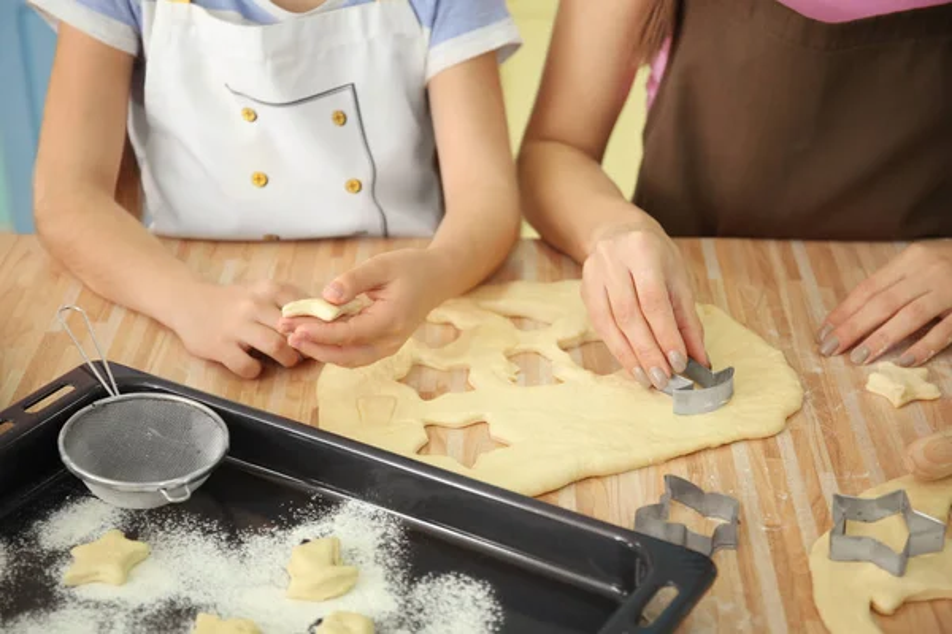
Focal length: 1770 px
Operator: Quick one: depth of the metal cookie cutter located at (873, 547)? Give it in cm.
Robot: Roughly 121.3 cm
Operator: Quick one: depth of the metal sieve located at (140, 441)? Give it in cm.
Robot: Roughly 124.6 cm
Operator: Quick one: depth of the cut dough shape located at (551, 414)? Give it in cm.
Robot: Roughly 136.9 cm
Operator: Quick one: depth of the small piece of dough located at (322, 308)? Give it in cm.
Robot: Roughly 133.1 cm
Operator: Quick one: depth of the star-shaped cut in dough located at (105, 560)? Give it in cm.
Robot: Roughly 116.8 cm
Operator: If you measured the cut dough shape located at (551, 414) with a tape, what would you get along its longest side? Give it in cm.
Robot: Roughly 37.5 cm
